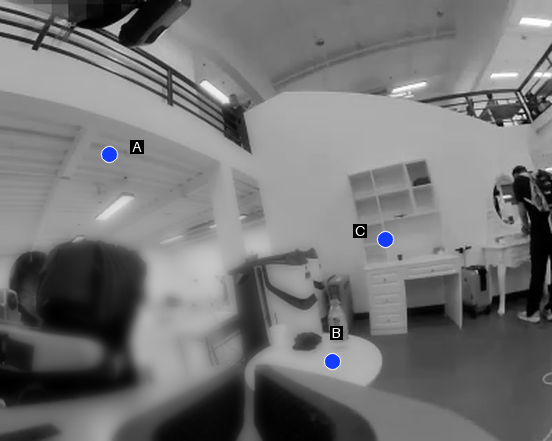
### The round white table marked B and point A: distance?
~2.83 meters

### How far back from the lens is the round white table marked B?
~0.62 meters

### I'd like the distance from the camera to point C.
~2.41 meters

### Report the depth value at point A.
~1.99 meters

